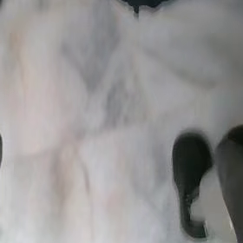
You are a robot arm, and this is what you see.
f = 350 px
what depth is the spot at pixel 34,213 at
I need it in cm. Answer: 66.3 cm.
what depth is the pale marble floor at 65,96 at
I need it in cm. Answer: 66.7 cm.
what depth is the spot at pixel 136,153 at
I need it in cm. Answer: 65.5 cm.
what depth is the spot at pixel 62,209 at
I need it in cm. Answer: 66.0 cm.
